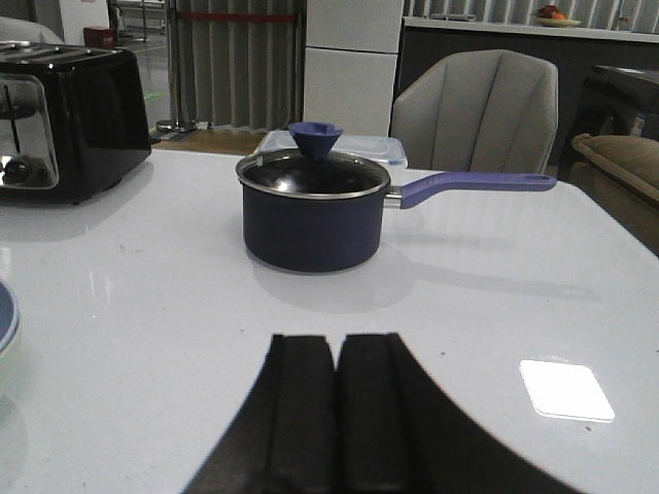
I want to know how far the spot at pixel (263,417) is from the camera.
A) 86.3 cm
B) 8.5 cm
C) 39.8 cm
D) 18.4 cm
B)
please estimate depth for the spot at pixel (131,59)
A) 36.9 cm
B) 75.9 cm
B)
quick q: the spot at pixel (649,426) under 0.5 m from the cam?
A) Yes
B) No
A)
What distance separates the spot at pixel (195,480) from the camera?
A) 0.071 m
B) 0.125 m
A)
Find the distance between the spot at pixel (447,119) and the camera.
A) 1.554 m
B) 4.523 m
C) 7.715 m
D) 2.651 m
A)
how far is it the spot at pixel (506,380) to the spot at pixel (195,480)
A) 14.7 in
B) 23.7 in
A)
